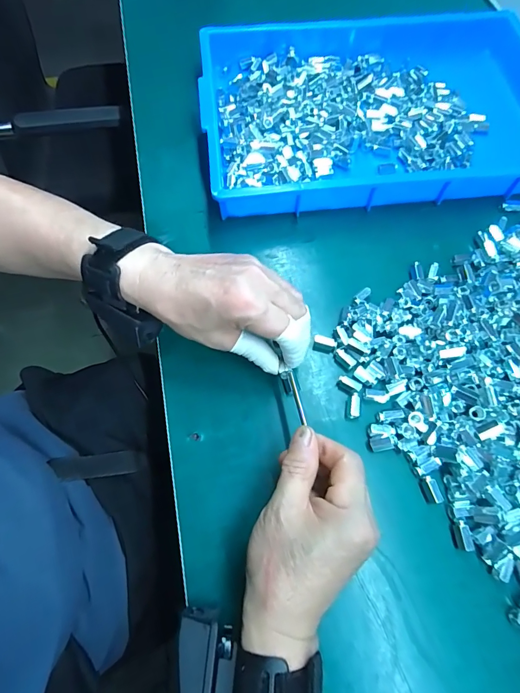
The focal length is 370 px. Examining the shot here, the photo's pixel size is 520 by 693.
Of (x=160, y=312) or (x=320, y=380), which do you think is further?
(x=320, y=380)

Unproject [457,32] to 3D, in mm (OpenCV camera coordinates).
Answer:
(263, -417, 493)

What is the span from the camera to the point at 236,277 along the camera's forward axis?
0.266 m

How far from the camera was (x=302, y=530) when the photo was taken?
23.4 cm

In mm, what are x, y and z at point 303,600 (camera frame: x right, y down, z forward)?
(26, 153, 223)

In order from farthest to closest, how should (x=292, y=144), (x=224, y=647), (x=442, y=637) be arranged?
(x=292, y=144) > (x=442, y=637) > (x=224, y=647)

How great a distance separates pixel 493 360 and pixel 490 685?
23.6cm

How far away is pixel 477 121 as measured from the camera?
0.466m

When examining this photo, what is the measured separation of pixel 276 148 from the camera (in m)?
0.444

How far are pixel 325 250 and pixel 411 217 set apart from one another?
0.109 metres

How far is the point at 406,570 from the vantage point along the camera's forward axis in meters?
0.285

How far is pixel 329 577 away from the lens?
0.226 m

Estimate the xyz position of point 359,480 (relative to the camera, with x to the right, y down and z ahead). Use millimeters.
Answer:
(67, 91, 252)

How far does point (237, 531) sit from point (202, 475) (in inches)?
2.08

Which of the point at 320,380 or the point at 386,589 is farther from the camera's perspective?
the point at 320,380

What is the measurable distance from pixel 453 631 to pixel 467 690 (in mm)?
34

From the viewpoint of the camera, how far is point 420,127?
458 mm

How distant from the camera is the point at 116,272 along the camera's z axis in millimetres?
281

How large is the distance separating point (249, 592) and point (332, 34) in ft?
2.109

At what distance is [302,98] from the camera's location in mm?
462

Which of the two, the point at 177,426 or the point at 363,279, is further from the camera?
the point at 363,279

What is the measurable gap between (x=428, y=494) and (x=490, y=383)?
0.106 m

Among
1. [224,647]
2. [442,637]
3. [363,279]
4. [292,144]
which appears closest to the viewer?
[224,647]
